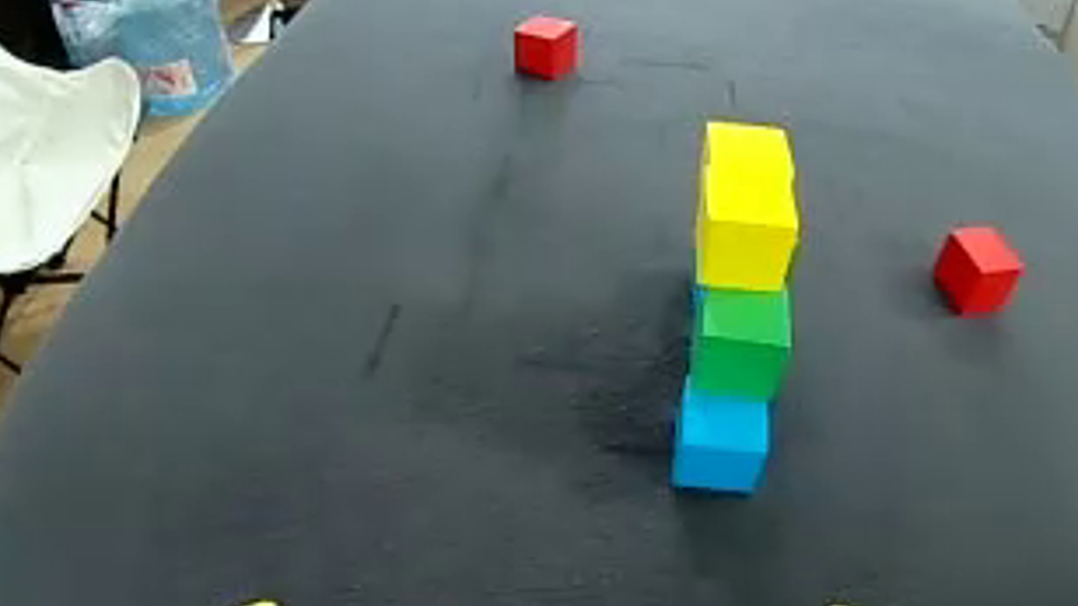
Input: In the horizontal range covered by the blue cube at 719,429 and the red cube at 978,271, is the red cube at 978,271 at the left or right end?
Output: right
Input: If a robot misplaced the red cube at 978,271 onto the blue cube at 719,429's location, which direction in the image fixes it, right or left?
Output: right
